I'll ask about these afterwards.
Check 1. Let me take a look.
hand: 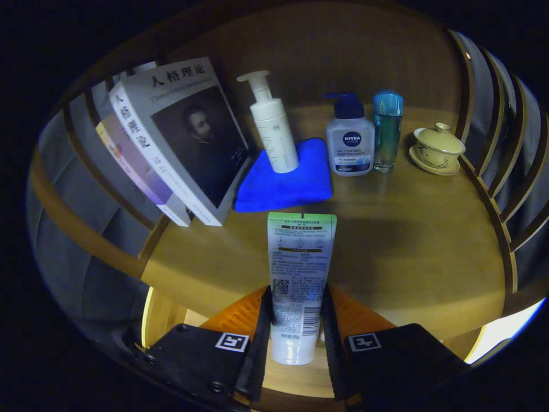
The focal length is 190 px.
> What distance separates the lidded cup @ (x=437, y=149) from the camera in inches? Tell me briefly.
About 6.5 inches from the camera.
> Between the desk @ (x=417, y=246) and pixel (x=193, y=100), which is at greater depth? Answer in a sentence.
Pixel (x=193, y=100) is further away.
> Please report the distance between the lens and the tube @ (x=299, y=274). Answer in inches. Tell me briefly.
4.3 inches, roughly.
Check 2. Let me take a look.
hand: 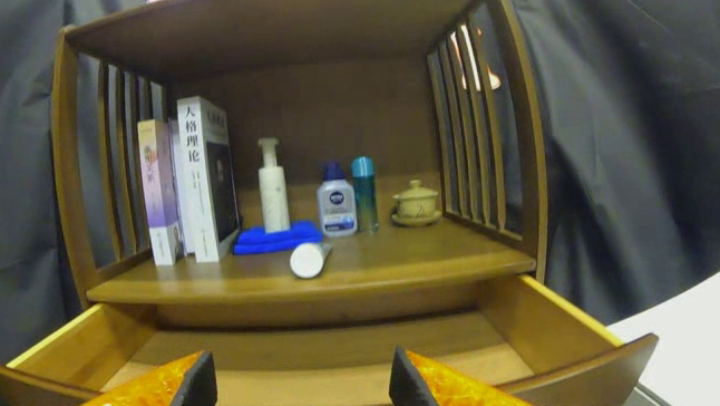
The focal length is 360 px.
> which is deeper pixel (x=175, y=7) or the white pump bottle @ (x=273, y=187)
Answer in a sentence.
The white pump bottle @ (x=273, y=187) is further away.
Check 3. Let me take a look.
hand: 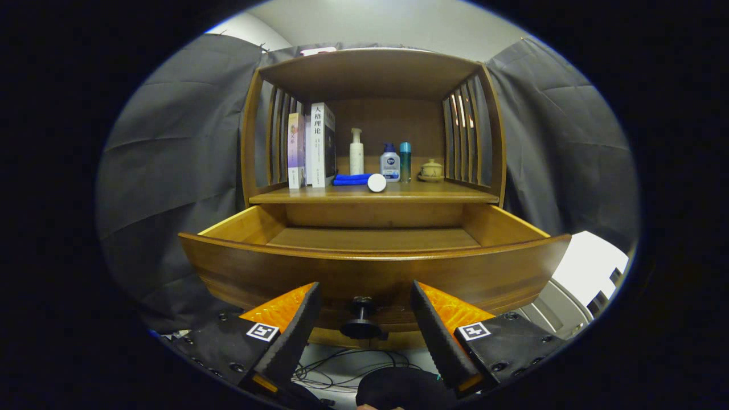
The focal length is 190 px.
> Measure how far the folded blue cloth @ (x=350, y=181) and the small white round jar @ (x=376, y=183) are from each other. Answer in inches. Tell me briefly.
6.4 inches
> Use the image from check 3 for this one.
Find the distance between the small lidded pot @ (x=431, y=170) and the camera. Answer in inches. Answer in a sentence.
It's roughly 21.5 inches from the lens.
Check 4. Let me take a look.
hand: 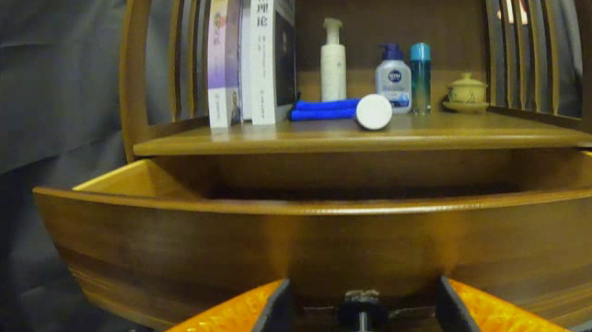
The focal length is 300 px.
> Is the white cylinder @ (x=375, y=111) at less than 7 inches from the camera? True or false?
False.
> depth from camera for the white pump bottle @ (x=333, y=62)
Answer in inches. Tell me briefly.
Around 18.9 inches.
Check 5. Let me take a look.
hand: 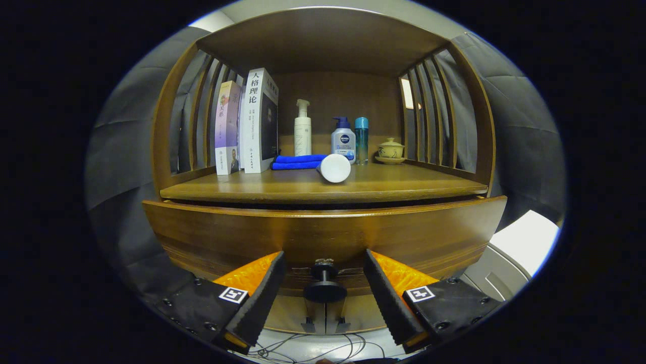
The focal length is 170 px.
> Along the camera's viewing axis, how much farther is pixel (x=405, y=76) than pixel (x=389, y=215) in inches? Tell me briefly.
Something like 9.6 inches.
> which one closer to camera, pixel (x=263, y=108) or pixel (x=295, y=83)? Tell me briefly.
Pixel (x=263, y=108), I think.
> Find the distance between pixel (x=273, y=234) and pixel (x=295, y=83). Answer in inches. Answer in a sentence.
I get 20.8 inches.
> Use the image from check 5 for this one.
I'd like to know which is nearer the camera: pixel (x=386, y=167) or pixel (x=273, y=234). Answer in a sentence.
It looks like pixel (x=273, y=234) is nearer.
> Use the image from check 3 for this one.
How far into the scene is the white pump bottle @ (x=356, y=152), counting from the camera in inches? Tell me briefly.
Roughly 21.3 inches.
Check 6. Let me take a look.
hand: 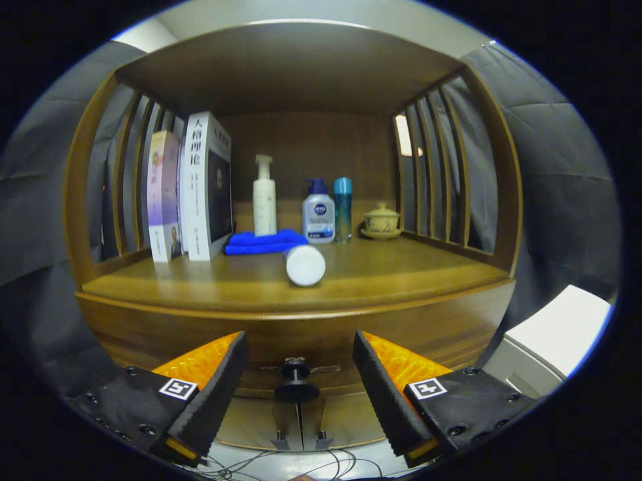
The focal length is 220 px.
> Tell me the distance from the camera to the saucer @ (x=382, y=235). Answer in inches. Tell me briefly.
16.8 inches, roughly.
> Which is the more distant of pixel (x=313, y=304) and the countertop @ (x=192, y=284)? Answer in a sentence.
I think the countertop @ (x=192, y=284).
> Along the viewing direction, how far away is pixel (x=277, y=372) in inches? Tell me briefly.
Around 6.3 inches.
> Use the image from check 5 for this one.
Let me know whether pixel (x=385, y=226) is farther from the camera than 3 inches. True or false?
True.
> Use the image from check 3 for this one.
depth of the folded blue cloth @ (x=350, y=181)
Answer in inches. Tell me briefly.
19.6 inches or so.
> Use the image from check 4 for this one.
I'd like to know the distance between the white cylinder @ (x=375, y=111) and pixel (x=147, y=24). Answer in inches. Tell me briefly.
About 12.1 inches.
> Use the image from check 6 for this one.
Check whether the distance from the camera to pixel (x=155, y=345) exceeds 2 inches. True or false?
True.
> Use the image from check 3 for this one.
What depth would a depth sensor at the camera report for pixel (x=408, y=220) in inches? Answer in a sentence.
Its depth is about 18.4 inches.
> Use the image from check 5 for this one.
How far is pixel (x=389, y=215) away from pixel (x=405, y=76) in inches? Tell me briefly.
approx 22.0 inches
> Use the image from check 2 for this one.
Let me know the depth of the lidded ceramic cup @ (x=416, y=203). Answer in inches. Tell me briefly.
23.8 inches or so.
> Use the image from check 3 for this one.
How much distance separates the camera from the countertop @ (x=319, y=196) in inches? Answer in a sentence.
Its depth is about 13.5 inches.
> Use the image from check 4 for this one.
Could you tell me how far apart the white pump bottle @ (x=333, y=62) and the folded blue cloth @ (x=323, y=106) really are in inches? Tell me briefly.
Looks like 4.1 inches.
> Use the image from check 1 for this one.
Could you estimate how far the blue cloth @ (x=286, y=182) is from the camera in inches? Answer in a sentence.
I'd estimate 10.0 inches.
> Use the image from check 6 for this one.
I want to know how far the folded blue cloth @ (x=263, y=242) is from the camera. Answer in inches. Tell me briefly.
13.2 inches, roughly.
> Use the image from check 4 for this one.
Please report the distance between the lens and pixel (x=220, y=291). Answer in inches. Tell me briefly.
6.4 inches, roughly.
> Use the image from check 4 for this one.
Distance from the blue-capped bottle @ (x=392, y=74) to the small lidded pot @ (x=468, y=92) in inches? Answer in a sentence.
It comes to 5.4 inches.
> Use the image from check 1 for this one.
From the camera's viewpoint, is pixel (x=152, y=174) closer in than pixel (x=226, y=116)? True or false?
True.
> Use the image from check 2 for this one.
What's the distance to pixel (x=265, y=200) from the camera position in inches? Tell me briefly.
About 23.0 inches from the camera.
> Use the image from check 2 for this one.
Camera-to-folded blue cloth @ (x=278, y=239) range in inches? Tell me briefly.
Looks like 20.8 inches.
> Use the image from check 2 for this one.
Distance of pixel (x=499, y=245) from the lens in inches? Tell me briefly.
Looks like 17.5 inches.
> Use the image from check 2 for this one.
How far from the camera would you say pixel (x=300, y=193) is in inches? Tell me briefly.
About 27.0 inches.
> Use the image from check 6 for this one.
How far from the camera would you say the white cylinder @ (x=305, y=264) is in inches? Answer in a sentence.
It's roughly 7.7 inches from the lens.
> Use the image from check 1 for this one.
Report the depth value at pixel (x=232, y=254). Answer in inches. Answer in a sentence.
Its depth is about 9.0 inches.
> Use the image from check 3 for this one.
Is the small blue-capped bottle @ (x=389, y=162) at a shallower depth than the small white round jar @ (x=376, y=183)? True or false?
False.
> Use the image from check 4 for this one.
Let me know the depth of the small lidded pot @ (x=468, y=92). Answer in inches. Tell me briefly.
Around 17.3 inches.
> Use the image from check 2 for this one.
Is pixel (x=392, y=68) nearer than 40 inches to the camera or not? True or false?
True.
